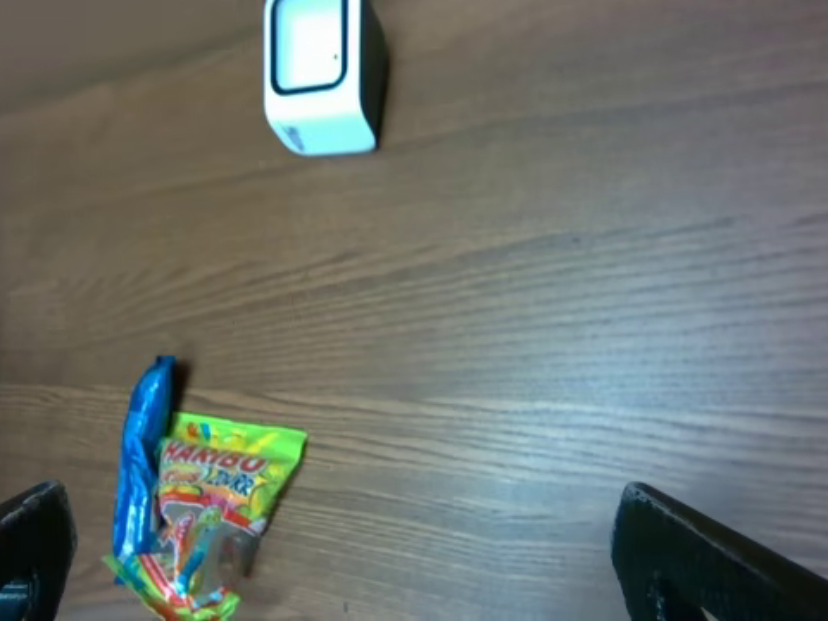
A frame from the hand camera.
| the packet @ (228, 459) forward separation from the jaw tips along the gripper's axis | 28 cm |
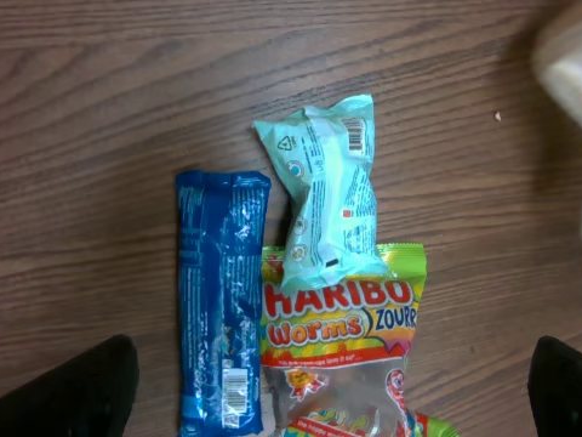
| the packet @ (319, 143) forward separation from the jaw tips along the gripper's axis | 17 cm |
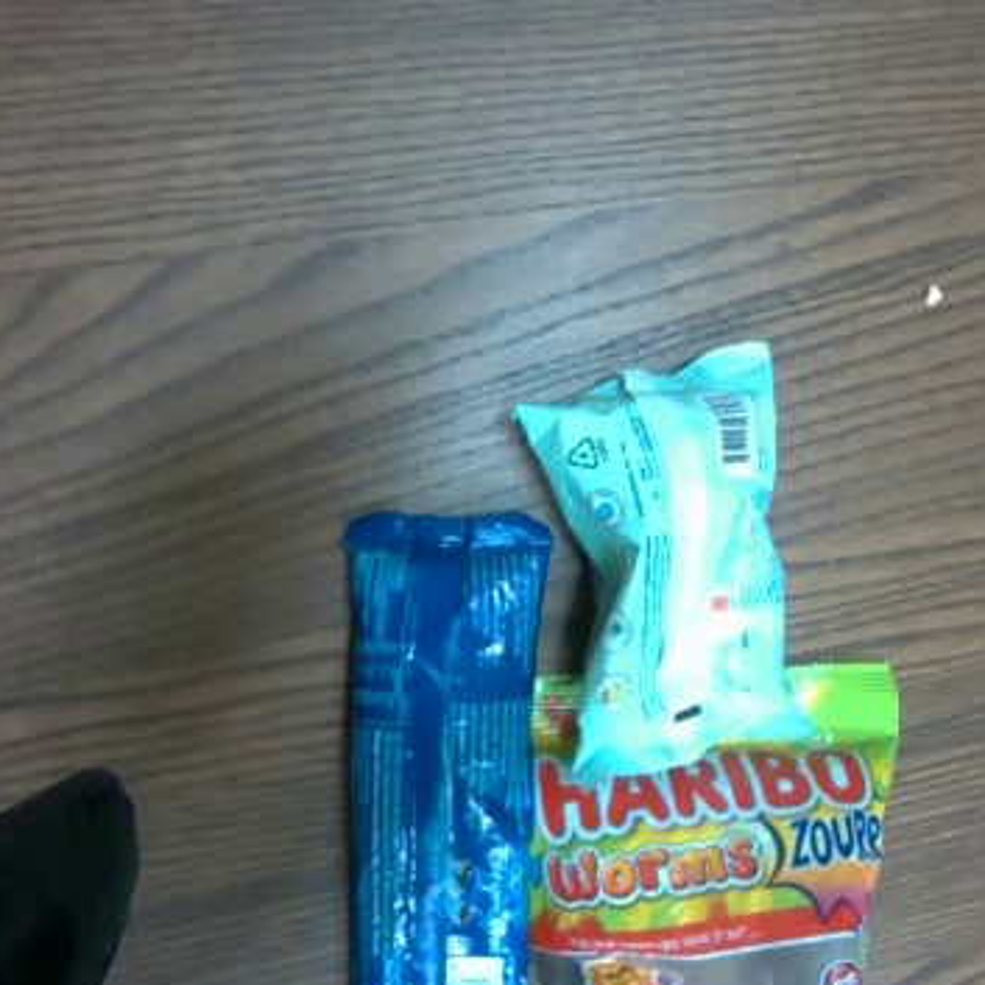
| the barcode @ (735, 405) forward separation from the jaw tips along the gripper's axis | 19 cm |
